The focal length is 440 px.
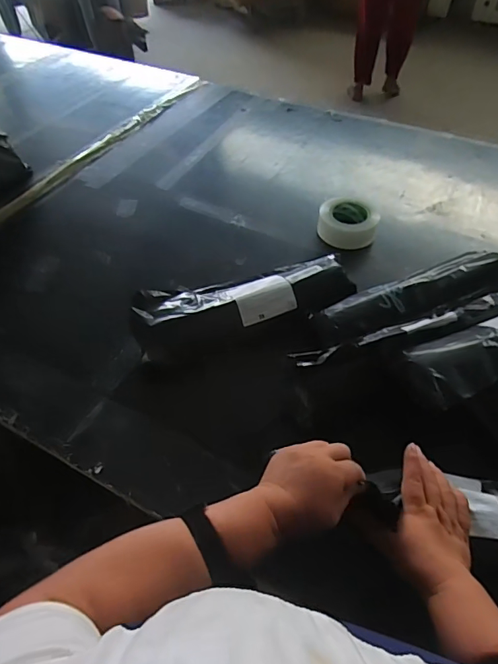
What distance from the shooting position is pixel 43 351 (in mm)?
770

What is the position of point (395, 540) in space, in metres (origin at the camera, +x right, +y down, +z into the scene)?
(0.156, 0.223, 0.469)

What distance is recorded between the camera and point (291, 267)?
819 mm

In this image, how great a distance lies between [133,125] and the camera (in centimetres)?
129.7

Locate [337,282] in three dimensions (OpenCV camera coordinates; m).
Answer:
(0.158, -0.089, 0.784)

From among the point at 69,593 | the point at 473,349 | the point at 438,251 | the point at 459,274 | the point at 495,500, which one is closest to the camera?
the point at 69,593

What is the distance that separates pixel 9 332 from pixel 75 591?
0.59m

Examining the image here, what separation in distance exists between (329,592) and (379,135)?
114.2 centimetres

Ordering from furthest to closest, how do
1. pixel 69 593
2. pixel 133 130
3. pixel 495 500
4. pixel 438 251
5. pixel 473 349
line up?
pixel 133 130 → pixel 438 251 → pixel 473 349 → pixel 495 500 → pixel 69 593

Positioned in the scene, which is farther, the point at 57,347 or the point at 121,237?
the point at 121,237

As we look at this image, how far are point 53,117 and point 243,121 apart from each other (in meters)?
0.64

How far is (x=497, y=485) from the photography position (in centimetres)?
57.2

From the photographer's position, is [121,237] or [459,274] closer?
[459,274]

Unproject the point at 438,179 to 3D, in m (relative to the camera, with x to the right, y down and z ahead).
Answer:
(0.466, -0.375, 1.085)

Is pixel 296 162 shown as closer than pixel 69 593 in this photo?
No

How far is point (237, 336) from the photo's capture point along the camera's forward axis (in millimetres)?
772

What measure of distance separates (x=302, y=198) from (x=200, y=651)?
98.2 centimetres

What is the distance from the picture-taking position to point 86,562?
1.154 ft

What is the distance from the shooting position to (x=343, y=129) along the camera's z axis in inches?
48.62

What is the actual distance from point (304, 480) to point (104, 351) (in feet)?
1.53

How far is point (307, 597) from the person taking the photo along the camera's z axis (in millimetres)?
524

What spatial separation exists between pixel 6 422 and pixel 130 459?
21.0cm

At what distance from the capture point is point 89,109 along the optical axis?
4.836 ft
